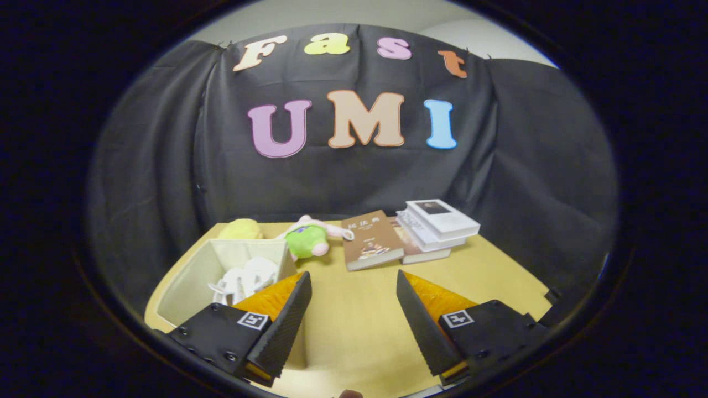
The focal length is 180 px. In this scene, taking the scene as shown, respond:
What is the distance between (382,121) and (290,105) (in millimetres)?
436

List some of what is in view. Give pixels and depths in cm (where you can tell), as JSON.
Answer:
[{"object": "brown book", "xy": [370, 242], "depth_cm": 51.7}, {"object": "green-and-pink plush toy", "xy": [307, 240], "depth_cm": 46.2}, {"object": "white laced shoe", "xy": [246, 279], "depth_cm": 27.2}, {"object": "open beige fabric storage box", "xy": [191, 282]}, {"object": "yellow tabletop", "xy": [354, 309], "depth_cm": 34.0}]

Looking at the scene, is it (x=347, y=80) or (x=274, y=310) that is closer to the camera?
(x=274, y=310)

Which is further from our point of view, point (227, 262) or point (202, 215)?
point (202, 215)

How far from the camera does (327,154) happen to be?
2.592 feet

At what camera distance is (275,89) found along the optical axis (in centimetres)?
61.5

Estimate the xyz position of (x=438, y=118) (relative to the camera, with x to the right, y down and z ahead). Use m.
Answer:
(0.413, -0.511, 0.748)

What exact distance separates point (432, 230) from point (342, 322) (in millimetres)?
392

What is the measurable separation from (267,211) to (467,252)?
921mm

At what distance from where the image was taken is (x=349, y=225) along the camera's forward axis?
66.4 cm

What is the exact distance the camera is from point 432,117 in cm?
74.7

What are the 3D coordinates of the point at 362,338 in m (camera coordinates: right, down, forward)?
(0.009, 0.300, 0.264)

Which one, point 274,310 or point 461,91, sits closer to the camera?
point 274,310

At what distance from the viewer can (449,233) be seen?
1.556 feet

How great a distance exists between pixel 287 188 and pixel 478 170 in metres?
1.047

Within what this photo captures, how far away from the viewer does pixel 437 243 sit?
1.583 feet

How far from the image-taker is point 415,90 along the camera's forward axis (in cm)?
68.3

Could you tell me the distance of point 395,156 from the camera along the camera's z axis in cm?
82.6
